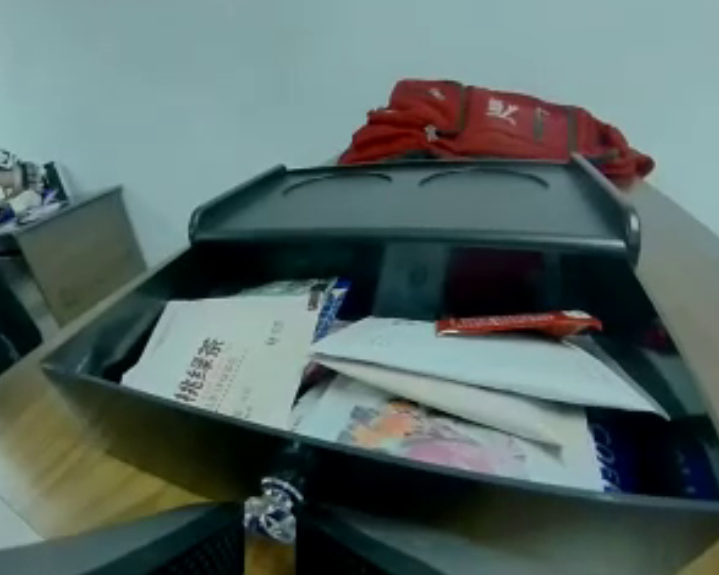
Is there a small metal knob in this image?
yes

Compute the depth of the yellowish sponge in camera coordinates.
I can't tell, because I don't see any yellowish sponge.

